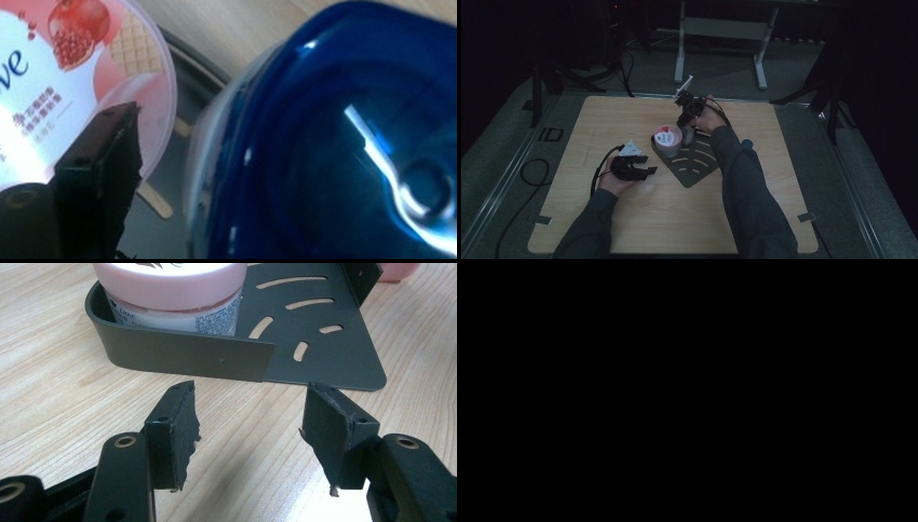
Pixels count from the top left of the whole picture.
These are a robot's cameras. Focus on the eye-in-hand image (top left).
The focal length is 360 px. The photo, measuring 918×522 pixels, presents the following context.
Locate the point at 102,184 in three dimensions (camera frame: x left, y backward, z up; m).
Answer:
(0.026, -0.073, -0.011)

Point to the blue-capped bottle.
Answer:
(354, 165)

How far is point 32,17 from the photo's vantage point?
0.412 feet

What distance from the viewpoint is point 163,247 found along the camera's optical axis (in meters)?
0.201

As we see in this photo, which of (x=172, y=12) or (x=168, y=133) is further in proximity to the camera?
(x=172, y=12)

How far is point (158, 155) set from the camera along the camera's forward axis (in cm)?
13.2

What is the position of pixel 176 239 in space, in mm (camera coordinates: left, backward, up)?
(29, -202, -61)

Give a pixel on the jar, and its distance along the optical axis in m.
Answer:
(42, 85), 0.125 m

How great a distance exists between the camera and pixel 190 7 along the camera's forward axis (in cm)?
20.6

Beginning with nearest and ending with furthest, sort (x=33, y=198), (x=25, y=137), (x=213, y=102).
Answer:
1. (x=33, y=198)
2. (x=25, y=137)
3. (x=213, y=102)

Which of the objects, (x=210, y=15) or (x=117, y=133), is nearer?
(x=117, y=133)

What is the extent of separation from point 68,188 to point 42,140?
0.064m

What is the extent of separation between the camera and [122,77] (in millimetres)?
130

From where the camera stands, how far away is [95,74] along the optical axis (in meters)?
0.128

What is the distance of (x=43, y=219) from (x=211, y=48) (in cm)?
15.8

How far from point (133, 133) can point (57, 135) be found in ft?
0.145

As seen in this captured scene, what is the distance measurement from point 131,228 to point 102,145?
13.2cm

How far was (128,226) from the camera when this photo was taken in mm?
198

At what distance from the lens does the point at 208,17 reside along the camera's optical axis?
208 mm
